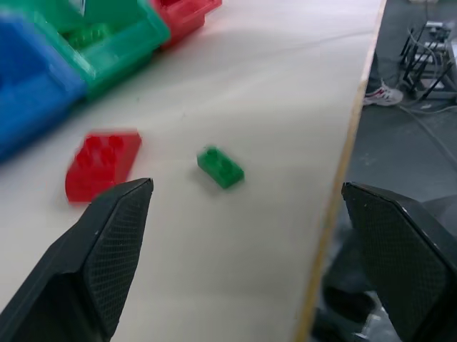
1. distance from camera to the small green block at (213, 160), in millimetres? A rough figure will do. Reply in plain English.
Somewhere near 187 mm.
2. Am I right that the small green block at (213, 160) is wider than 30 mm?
no
